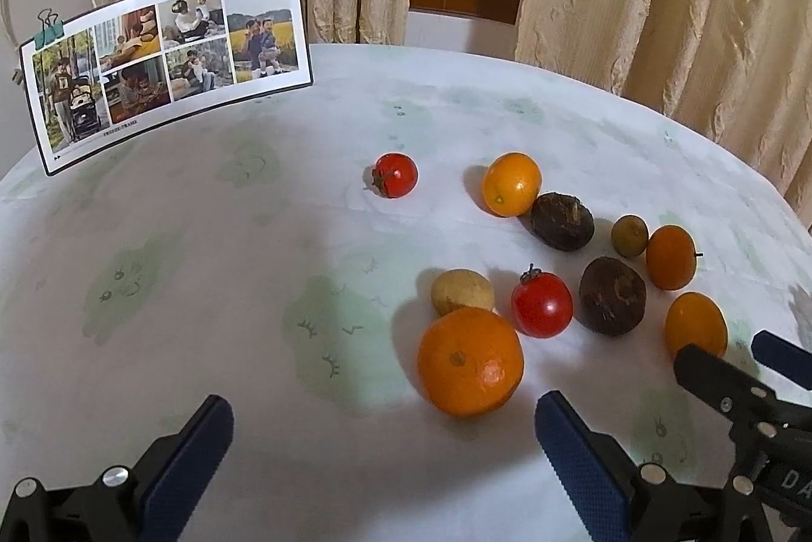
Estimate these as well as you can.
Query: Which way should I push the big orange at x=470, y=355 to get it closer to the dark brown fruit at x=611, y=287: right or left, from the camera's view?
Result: right
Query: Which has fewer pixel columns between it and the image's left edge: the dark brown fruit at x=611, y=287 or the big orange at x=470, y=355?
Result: the big orange
